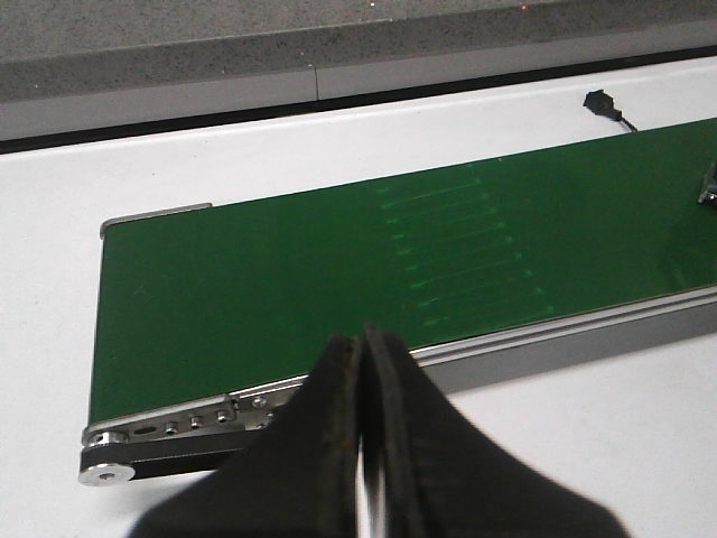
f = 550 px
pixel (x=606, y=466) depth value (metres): 0.354
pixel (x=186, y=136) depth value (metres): 0.568
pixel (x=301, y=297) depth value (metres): 0.355
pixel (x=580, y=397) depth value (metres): 0.384
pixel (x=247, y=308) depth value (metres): 0.351
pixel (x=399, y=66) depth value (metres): 0.576
